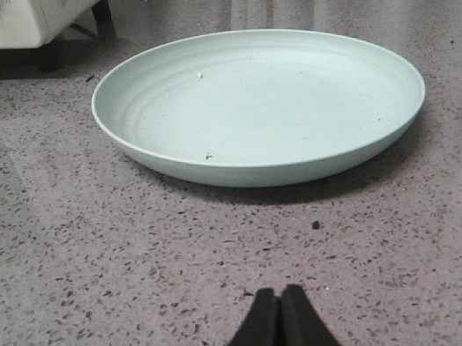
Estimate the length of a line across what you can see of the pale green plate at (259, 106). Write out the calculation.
Physical size ≈ 18.1 cm
Edge pixels: (93, 115), (423, 101)
Size in the image = √((423 - 93)² + (115 - 101)²) = 330 px
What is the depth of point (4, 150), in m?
0.26
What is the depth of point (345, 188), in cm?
22.4
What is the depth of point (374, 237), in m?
0.20
